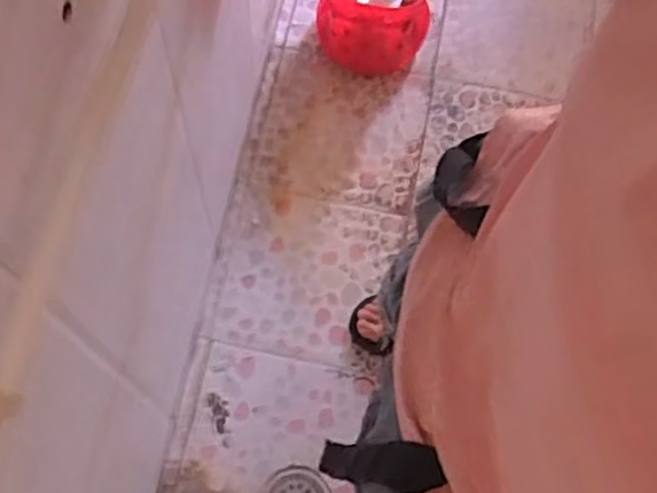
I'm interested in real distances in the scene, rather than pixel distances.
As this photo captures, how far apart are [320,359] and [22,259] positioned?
856 mm

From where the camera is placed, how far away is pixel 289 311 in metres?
1.354

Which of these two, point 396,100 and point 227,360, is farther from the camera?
point 396,100

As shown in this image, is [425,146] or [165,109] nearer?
[165,109]

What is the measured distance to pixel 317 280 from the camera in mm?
1372

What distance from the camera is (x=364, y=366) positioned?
1.332 m

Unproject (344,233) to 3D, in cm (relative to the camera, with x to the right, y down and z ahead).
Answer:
(2.8, -2.3, 140.5)

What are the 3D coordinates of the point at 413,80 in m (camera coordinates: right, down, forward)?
(0.160, -0.314, 1.497)

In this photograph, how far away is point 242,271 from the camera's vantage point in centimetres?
137.4

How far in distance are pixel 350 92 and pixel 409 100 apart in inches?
4.52

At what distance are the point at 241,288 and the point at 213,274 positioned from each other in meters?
0.056

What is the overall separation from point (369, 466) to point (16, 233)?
0.276 metres

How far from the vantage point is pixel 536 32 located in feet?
5.165

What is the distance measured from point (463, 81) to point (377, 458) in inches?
44.55

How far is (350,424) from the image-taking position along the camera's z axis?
127.1 cm

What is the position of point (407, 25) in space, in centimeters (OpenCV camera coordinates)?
(13.5, -37.8, 135.4)

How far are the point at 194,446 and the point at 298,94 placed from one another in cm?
66.5

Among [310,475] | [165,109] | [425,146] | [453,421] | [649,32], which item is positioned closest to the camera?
[649,32]

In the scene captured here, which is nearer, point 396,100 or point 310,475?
point 310,475

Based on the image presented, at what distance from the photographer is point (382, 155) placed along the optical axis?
4.762ft

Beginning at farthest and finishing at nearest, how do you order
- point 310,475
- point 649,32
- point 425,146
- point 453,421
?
point 425,146
point 310,475
point 453,421
point 649,32

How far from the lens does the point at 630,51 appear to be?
27.0 centimetres

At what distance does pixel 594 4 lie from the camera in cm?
157.7
